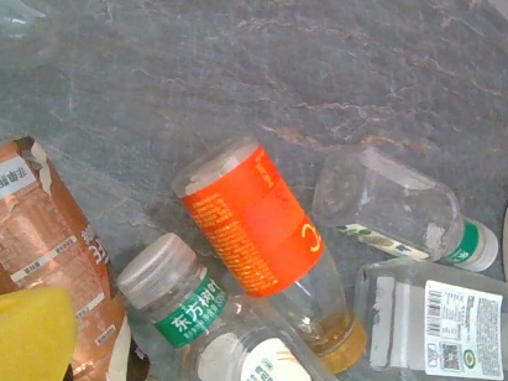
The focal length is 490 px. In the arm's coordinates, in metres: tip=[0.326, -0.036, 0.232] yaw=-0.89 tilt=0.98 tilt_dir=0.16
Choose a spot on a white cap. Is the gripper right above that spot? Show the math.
White cap: pixel (160, 266)
Spot straight below the gripper: (96, 300)
Gap right in the picture: about 0.030 m
Gap up in the picture: about 0.017 m
Picture right, in the arm's axes = (cos(yaw), sin(yaw)) = (cos(-0.89), sin(-0.89)) = (0.629, -0.777)
Picture up, in the arm's axes = (-sin(yaw), cos(yaw)) = (0.777, 0.629)
Move = gap right * picture right + gap up * picture up = 0.030 * (0.629, -0.777) + 0.017 * (0.777, 0.629) = (0.032, -0.013) m
Target = tip + move = (0.326, -0.036) + (0.032, -0.013) = (0.358, -0.049) m
Length of the move = sqrt(0.032^2 + (-0.013)^2) = 0.035 m
Lined up (within 0.02 m)? 0.035 >= 0.02, so no
